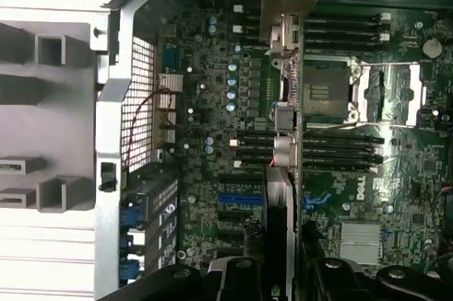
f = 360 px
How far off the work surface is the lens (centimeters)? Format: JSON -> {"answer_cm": 39.7}
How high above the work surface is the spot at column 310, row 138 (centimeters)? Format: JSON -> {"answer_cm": 1.8}
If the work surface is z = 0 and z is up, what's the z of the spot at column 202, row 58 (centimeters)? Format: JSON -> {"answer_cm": 1.8}
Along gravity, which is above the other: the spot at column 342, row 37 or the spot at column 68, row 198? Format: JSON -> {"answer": "spot at column 68, row 198"}
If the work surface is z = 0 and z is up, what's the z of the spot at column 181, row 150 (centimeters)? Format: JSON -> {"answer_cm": 1.9}
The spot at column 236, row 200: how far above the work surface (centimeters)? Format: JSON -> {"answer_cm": 2.4}
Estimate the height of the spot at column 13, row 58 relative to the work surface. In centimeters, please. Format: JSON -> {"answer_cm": 2.4}
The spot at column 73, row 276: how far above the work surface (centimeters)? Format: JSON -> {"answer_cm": 0.0}
